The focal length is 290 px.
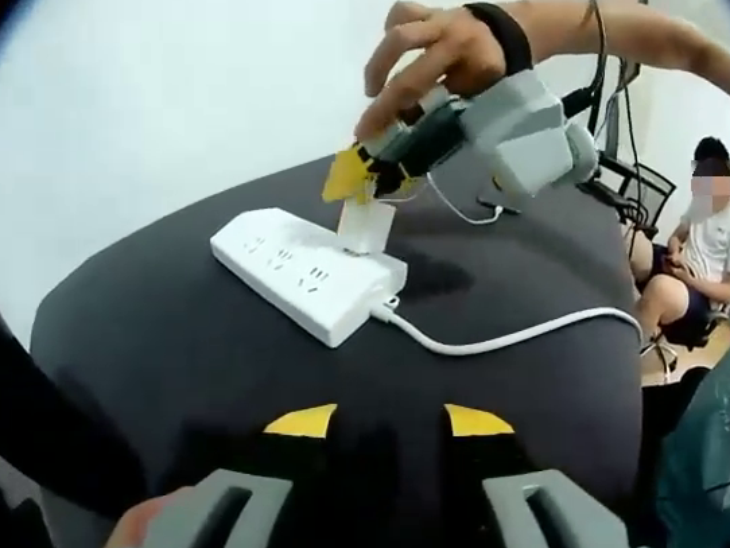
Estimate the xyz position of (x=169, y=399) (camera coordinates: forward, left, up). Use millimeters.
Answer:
(162, 150, -92)

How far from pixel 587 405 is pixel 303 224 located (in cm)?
32.3

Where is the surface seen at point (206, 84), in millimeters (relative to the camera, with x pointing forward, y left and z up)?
(363, 286, 335)

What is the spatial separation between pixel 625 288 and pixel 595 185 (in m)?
0.530

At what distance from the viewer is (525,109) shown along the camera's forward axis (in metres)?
0.122

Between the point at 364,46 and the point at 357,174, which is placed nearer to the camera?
the point at 357,174

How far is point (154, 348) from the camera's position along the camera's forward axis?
0.199 m

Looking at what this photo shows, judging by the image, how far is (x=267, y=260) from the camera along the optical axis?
25.1 cm

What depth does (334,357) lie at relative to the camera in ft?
0.667

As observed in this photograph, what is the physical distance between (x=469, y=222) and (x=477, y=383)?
256 millimetres

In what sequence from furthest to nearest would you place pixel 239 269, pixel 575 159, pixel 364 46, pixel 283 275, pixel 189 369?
1. pixel 364 46
2. pixel 239 269
3. pixel 283 275
4. pixel 189 369
5. pixel 575 159

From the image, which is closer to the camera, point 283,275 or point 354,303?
point 354,303

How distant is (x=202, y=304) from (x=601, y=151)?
123.2 centimetres

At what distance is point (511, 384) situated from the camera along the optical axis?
17.8 cm

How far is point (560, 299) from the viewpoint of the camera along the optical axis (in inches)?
9.80

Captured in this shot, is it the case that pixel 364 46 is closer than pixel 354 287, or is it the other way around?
pixel 354 287

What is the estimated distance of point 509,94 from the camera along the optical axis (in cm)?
12.4

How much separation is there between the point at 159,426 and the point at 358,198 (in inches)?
9.29

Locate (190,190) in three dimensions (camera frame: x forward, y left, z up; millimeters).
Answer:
(445, 327, 156)

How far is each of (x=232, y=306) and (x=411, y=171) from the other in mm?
205

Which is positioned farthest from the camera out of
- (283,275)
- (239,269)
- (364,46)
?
(364,46)

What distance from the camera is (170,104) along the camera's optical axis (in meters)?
0.332

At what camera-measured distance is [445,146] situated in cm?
20.7
